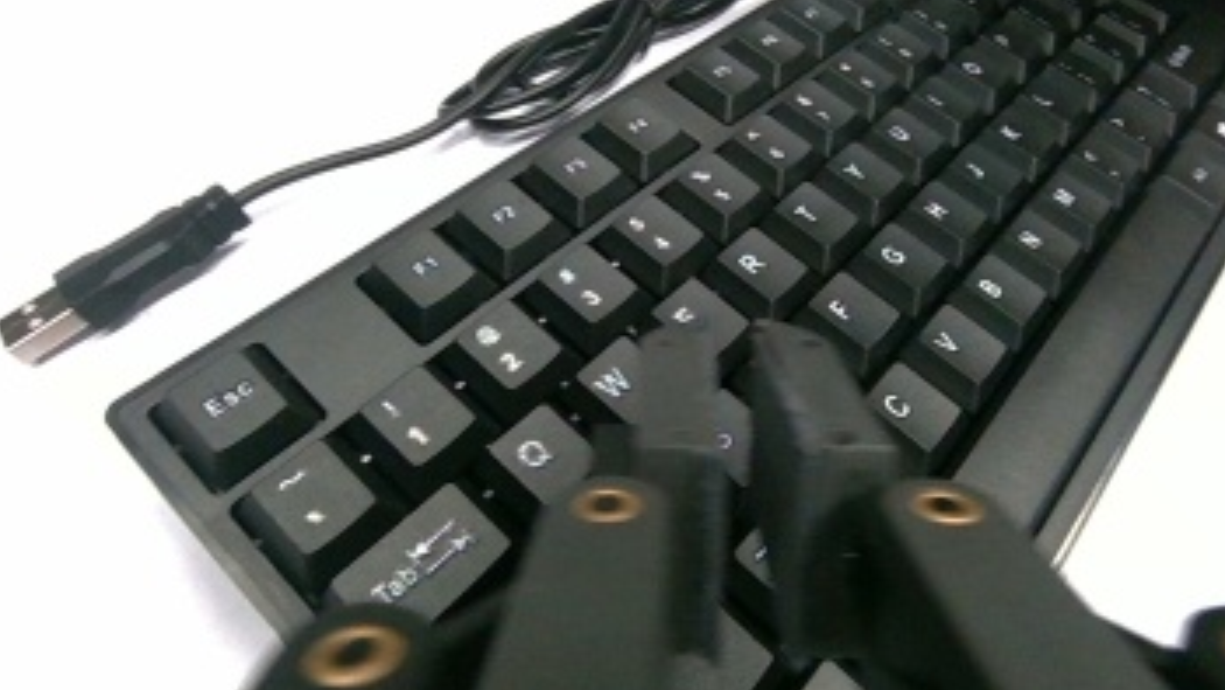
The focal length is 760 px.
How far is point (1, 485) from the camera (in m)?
0.126
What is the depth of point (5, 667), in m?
0.111
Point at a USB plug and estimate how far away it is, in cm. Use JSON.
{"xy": [103, 288], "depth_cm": 13.9}
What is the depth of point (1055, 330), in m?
0.152
